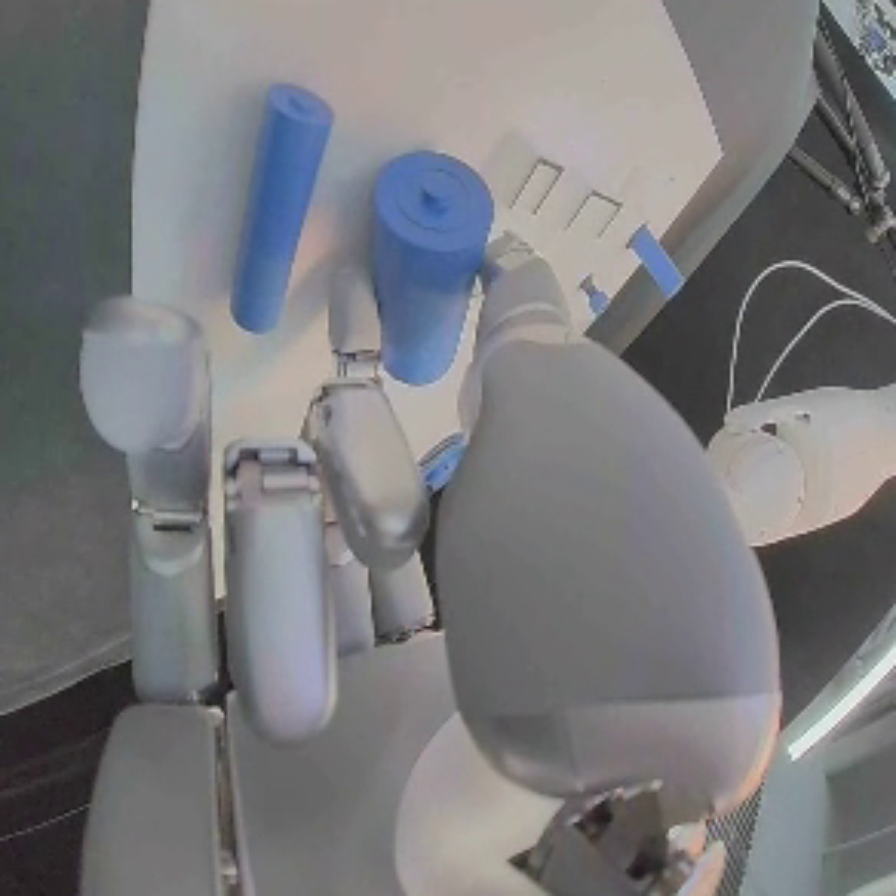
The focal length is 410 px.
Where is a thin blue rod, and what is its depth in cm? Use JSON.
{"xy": [280, 210], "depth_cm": 7.8}
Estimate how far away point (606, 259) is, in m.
0.261
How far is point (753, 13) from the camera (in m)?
0.150
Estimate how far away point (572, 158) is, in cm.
15.4
